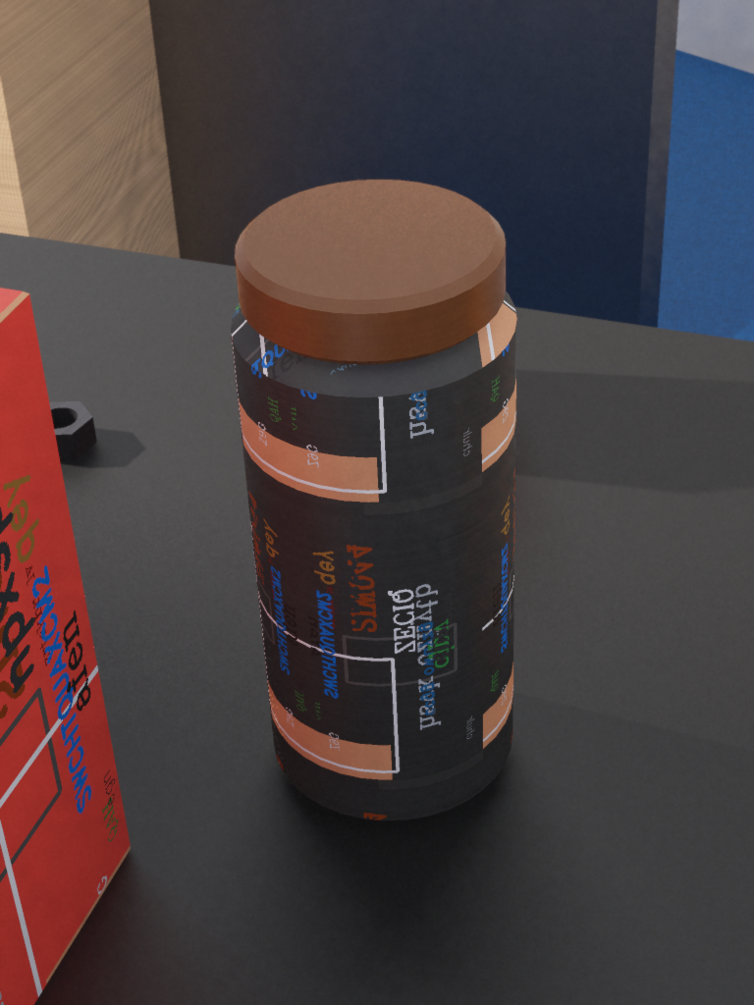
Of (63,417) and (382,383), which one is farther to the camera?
(63,417)

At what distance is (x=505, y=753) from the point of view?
0.435 m

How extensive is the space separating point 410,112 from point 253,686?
65.18 inches

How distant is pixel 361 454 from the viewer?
358 mm

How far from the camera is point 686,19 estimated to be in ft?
10.225

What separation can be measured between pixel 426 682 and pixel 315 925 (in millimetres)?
64

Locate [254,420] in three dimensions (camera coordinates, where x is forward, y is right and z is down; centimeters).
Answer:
(37.0, -2.6, -1.7)

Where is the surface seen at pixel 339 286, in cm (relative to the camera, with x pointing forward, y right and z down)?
(34.6, -0.8, -4.3)

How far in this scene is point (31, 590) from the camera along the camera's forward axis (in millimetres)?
355

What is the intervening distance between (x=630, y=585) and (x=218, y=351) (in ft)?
0.616

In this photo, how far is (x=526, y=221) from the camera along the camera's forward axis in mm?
2077

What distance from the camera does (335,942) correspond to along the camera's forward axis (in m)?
0.401

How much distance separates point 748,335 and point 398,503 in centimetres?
207.4

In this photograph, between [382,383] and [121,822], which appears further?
[121,822]

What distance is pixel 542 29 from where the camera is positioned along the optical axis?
75.97 inches

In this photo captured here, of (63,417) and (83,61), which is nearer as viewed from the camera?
(63,417)

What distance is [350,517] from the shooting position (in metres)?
0.368
